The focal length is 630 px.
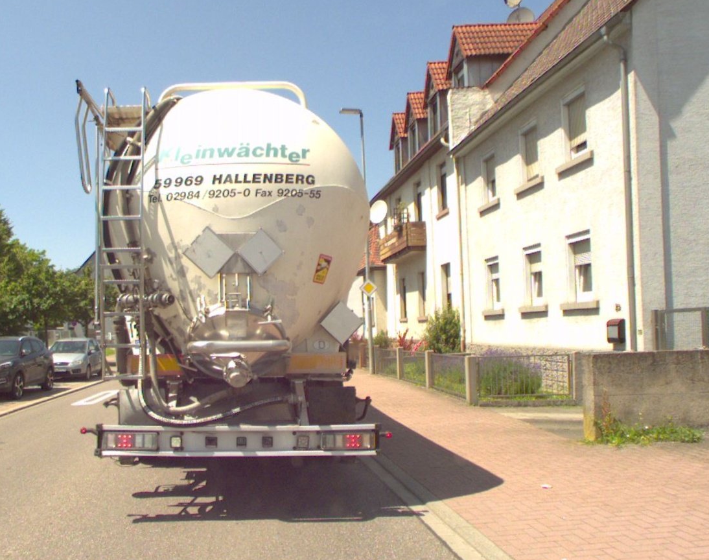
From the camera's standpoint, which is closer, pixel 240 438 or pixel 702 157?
pixel 240 438

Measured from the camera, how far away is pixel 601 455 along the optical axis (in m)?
7.30

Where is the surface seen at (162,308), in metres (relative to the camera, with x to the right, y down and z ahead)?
(-1.66, 0.24, 5.18)

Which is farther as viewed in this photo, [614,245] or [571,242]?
[571,242]

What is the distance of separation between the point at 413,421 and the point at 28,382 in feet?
36.4

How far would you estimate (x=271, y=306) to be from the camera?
17.3ft

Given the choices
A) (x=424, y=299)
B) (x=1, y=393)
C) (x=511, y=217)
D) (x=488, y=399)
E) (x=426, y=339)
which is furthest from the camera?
(x=424, y=299)

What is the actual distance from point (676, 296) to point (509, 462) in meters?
6.76

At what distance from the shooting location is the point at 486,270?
1924 centimetres

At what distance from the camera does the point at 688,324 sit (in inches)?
489

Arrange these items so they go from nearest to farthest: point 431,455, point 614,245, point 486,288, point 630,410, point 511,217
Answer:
1. point 431,455
2. point 630,410
3. point 614,245
4. point 511,217
5. point 486,288

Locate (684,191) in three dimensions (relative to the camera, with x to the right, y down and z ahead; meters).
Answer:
(5.57, -1.47, 12.65)

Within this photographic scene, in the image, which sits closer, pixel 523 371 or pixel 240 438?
pixel 240 438

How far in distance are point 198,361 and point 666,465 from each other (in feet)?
15.1

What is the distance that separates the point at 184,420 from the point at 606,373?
543 centimetres

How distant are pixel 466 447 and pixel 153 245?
4816 millimetres

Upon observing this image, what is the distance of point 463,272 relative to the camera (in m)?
20.8

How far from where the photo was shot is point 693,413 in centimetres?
834

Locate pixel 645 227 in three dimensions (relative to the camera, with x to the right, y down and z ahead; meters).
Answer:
(4.90, -0.85, 12.46)

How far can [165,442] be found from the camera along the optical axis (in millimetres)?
4993

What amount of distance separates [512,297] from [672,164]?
223 inches

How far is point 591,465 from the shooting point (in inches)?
268

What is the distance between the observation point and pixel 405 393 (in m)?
13.8
